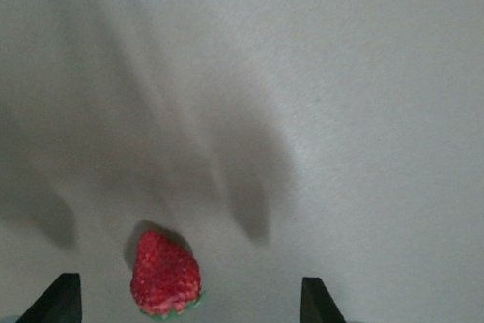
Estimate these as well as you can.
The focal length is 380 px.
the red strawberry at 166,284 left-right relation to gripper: left
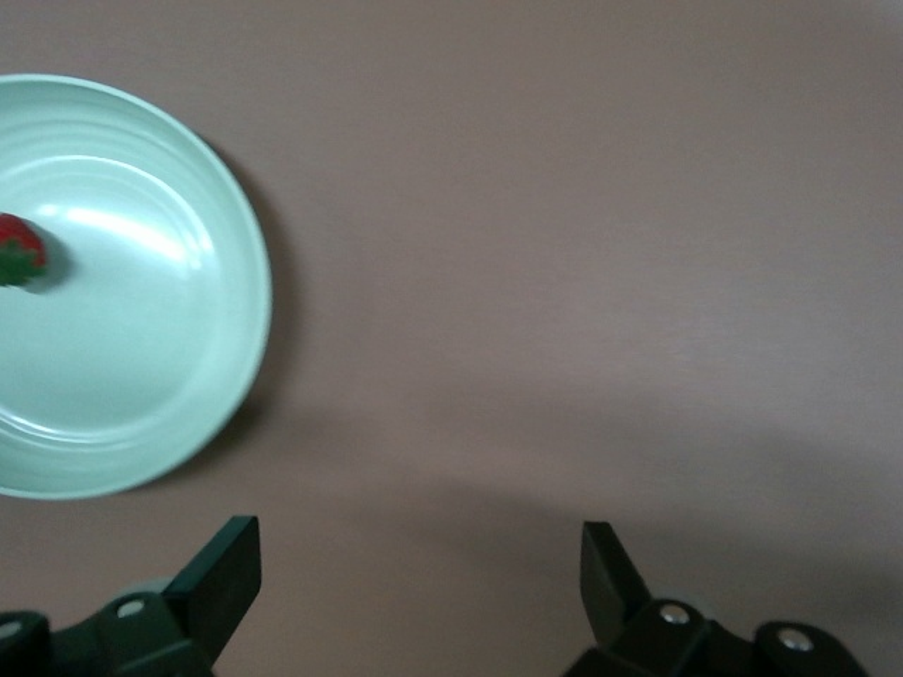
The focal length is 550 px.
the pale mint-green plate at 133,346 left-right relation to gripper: left
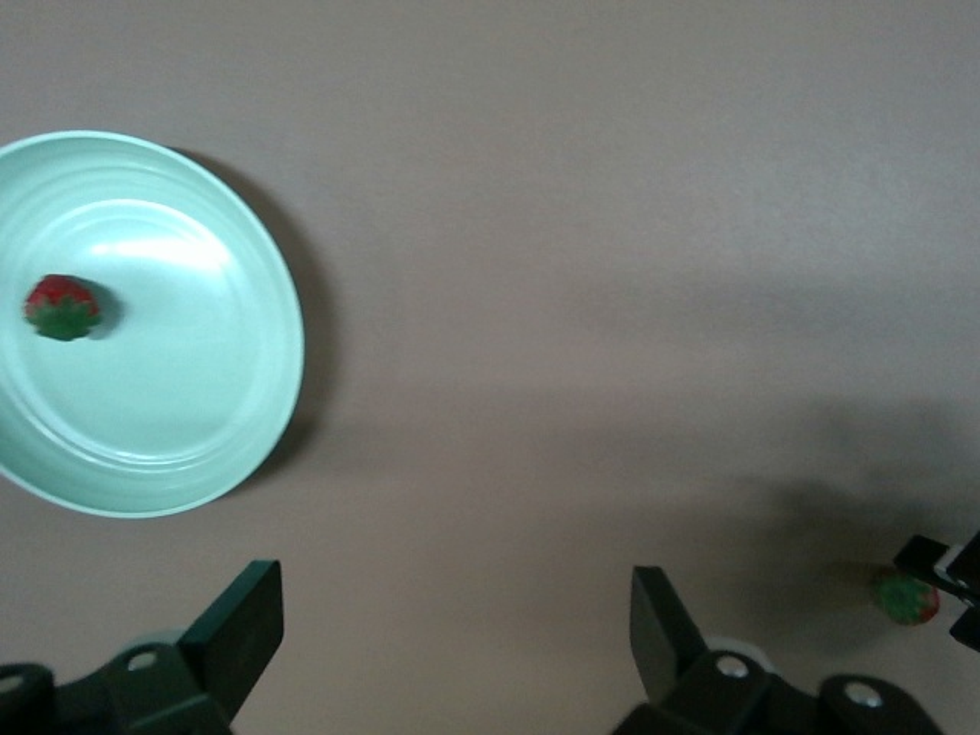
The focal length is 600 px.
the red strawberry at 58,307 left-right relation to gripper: left
